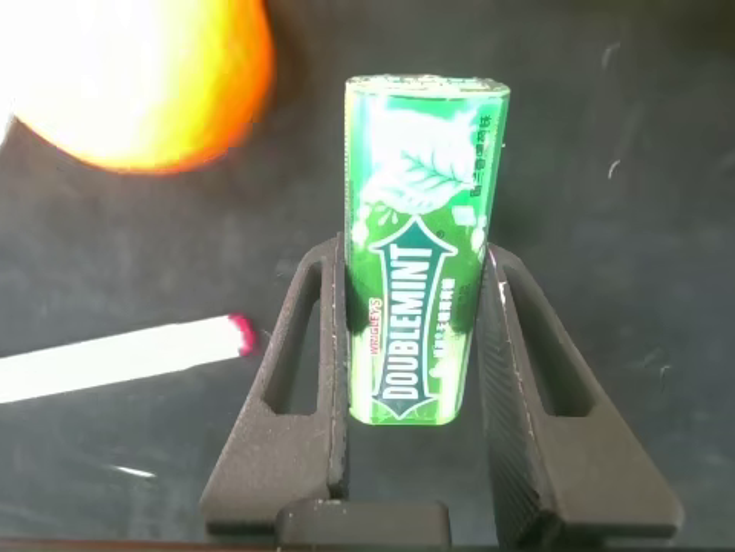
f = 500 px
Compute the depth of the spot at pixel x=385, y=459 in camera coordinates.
around 0.231 m
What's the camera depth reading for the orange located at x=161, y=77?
around 0.118 m
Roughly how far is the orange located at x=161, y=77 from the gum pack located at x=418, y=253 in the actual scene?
around 0.075 m
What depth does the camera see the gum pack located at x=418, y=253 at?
around 0.101 m
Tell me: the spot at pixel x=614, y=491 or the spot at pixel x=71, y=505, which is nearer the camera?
the spot at pixel x=614, y=491
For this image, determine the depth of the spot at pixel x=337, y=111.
around 0.179 m
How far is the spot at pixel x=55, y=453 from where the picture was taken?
around 0.241 m
